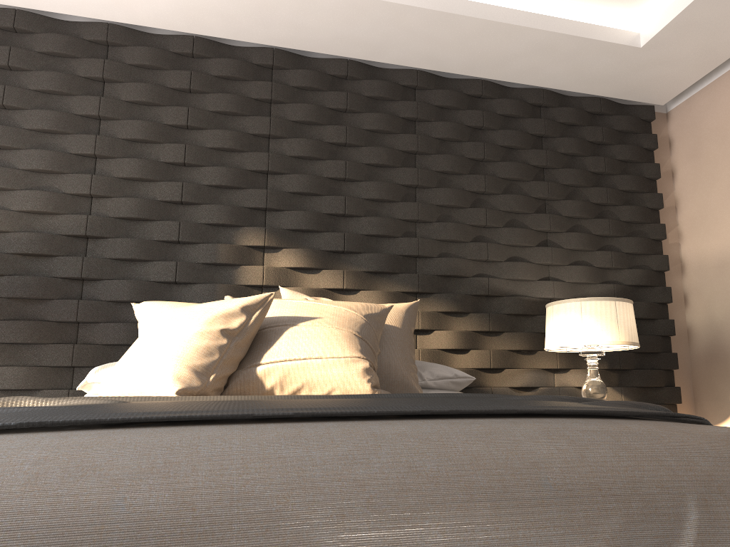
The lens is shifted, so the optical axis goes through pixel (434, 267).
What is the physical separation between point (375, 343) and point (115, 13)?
7.10 ft

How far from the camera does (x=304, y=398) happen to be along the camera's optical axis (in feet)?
5.69

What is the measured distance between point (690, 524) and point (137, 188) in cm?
283

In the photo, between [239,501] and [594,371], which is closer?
[239,501]

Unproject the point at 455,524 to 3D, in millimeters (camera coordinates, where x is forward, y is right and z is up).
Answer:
(970, 33, -398)

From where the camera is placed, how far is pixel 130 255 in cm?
293

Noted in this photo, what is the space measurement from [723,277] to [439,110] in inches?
74.8

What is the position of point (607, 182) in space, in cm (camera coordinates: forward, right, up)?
(388, 107, 52)

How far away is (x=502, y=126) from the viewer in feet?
12.2

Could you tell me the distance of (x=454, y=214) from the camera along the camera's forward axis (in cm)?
352

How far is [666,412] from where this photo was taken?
1.46 m

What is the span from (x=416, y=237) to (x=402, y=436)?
2374mm

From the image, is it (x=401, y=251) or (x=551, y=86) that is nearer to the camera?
(x=401, y=251)

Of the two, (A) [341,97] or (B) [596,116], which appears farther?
(B) [596,116]

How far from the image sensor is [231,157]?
320cm

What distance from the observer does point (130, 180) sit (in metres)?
3.03

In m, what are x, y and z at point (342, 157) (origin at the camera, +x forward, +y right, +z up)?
(3.39, -0.49, 0.60)

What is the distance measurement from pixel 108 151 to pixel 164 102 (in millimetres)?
367

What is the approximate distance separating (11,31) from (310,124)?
146 cm

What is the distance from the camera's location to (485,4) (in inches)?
124

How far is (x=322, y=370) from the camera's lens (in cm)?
205

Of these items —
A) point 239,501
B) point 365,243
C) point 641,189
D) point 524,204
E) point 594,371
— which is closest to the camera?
point 239,501

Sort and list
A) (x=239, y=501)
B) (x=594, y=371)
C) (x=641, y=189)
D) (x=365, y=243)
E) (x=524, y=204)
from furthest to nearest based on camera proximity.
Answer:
1. (x=641, y=189)
2. (x=524, y=204)
3. (x=365, y=243)
4. (x=594, y=371)
5. (x=239, y=501)
